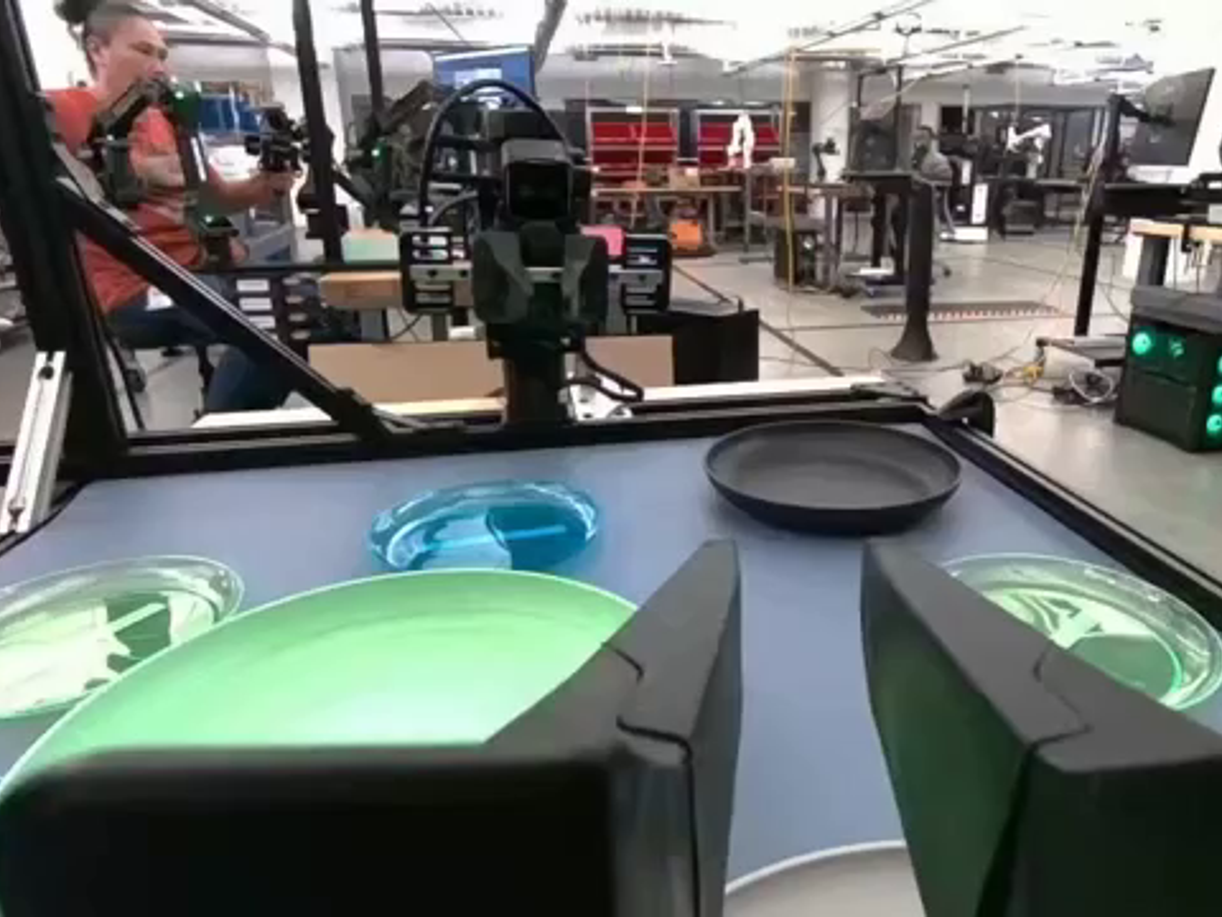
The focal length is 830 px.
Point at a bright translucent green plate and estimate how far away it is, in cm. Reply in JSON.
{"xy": [1101, 612], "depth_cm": 45.5}
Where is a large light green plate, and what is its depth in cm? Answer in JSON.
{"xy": [408, 658], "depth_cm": 39.9}
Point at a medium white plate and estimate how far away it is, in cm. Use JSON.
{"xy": [851, 880], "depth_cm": 27.1}
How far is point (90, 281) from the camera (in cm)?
65.1
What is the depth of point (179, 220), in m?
1.96
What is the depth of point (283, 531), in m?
0.57
